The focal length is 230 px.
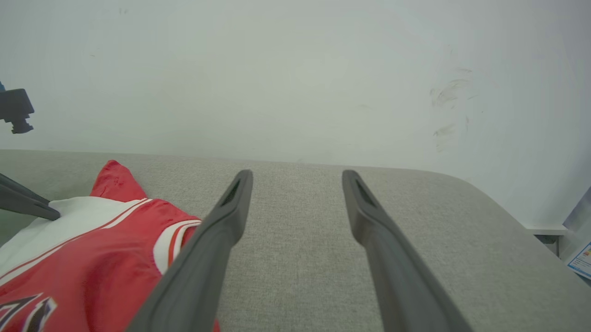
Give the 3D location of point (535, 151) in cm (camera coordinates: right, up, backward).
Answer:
(65.7, 3.3, -58.0)

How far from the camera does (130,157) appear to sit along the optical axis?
1.330ft

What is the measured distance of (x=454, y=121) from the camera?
55.0 centimetres

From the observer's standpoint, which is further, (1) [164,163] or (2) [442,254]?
(1) [164,163]

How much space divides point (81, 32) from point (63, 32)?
0.048 meters

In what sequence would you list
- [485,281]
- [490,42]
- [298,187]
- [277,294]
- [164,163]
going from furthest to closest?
[490,42]
[164,163]
[298,187]
[485,281]
[277,294]

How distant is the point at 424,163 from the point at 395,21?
356 millimetres

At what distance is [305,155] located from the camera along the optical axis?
60.6 centimetres

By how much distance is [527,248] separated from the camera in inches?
9.92

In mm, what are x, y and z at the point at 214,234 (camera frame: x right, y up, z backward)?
(-27, -24, -75)

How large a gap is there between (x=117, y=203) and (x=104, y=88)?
0.464m

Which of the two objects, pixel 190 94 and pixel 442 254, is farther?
pixel 190 94

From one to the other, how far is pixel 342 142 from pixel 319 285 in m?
0.435

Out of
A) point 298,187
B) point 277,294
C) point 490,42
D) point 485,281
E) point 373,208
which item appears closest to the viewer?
point 373,208

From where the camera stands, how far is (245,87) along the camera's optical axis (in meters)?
0.533

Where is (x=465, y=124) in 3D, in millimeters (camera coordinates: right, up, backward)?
(428, 99, -552)

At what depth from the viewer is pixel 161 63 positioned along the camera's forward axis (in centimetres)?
51.6

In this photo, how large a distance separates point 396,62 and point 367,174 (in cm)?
28.6

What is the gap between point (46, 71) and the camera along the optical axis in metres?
0.534

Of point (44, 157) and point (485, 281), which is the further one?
point (44, 157)

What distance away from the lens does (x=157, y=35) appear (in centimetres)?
49.0

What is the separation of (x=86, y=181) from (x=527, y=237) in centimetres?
60.3

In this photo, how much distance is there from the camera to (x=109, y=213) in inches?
9.39
